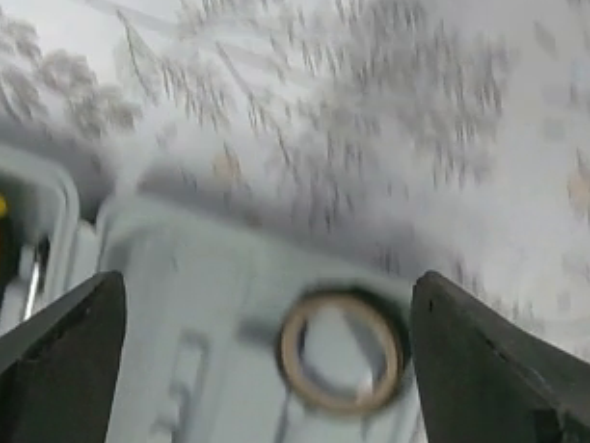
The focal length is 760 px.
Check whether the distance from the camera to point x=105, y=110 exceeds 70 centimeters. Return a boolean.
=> false
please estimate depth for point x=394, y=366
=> 23.6 centimeters
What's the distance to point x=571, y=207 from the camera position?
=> 23.0 centimeters
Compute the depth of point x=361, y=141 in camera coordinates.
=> 24.8 centimeters
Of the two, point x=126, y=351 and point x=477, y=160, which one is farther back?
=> point x=126, y=351
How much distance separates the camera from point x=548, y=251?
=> 23.4 centimeters
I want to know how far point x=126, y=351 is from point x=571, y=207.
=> 16.7 centimeters
